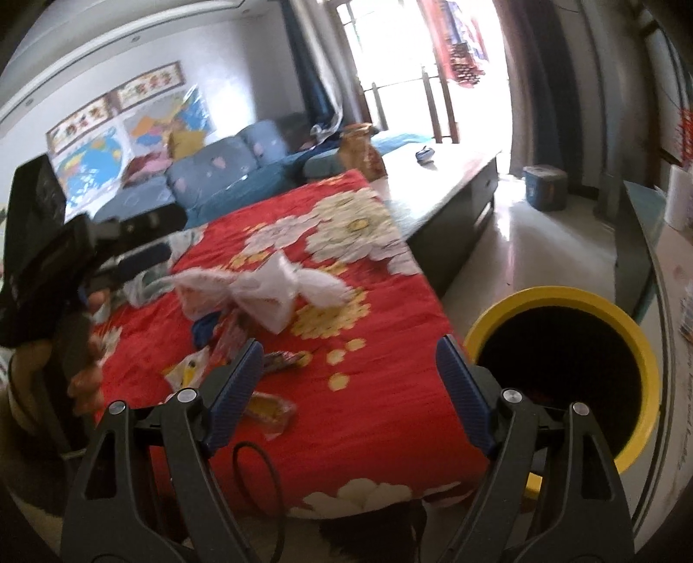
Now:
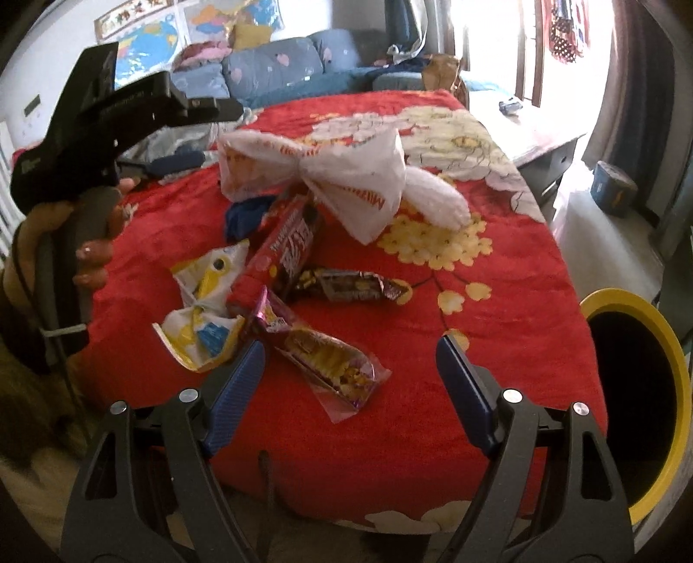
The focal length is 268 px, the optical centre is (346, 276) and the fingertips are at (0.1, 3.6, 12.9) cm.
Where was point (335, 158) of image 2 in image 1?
[247, 281]
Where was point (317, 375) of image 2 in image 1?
[258, 416]
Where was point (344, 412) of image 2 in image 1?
[274, 434]
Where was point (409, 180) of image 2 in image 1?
[299, 282]
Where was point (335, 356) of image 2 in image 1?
[266, 404]
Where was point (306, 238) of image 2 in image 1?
[241, 337]
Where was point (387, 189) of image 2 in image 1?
[281, 295]
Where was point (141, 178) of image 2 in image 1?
[120, 303]
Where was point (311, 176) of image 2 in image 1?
[236, 296]
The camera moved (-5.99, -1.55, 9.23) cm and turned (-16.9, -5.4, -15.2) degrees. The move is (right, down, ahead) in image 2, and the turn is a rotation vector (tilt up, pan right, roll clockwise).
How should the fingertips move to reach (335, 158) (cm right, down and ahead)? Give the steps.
Same point in image 1: (247, 281)
Lens distortion: too large to triangulate
Estimated depth ≈ 17.8 cm
Right of the camera ≈ -0.8 cm
Down from the camera ≈ -8.4 cm
From the fingertips = (right, down, depth) - fingertips = (-0.8, -8.4, 17.8) - (0.1, 3.6, 12.9) = (-0.9, -12.0, 4.9) cm
If I closed now, would that point be between the fingertips? no
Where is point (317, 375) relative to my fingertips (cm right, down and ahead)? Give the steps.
Same point in image 1: (258, 416)
Lens distortion: too large to triangulate
Estimated depth ≈ 13.4 cm
Right of the camera ≈ -1.5 cm
Down from the camera ≈ 5.2 cm
From the fingertips = (right, down, depth) - fingertips = (-1.5, 5.2, 13.4) - (0.1, 3.6, 12.9) = (-1.6, 1.6, 0.5) cm
If I closed now, would that point be between the fingertips? maybe
